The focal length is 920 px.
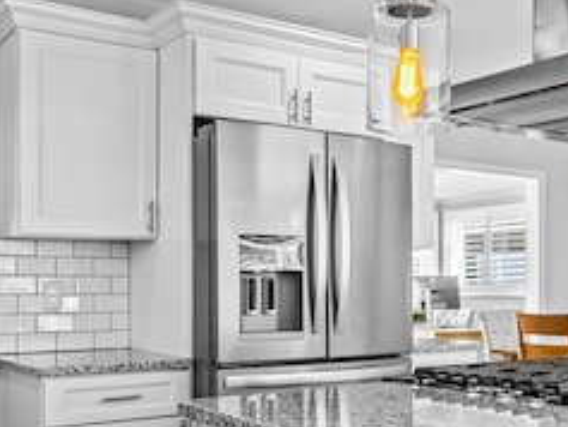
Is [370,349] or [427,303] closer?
[370,349]

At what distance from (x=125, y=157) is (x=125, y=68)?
356mm

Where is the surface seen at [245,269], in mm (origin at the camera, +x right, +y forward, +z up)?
(-143, 3557, -221)

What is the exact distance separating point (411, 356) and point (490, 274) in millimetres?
6319

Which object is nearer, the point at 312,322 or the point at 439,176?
the point at 312,322

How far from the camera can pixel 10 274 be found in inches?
150

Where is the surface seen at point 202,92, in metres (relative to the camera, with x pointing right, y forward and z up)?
(-0.31, 3.65, 0.46)

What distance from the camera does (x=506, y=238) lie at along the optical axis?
9.79 metres

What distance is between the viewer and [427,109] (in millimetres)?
2164

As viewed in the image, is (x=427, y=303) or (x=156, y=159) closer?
(x=156, y=159)

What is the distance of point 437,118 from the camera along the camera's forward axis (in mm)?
2224

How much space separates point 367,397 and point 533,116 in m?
0.99

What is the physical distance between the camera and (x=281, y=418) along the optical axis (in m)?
1.79

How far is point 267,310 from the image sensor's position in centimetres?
361

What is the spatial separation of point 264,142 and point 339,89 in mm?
526

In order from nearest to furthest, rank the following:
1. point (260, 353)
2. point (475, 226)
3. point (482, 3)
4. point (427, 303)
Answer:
point (260, 353)
point (482, 3)
point (427, 303)
point (475, 226)

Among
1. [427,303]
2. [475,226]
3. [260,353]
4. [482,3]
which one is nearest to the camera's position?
[260,353]

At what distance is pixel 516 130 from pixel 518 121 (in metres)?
0.12

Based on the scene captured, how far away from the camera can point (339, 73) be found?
13.0ft

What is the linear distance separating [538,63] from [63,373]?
1.92 m

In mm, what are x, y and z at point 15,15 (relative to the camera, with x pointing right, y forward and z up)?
(-981, 3561, 721)

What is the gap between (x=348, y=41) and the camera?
395 centimetres

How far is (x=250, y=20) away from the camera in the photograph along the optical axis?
3.71m
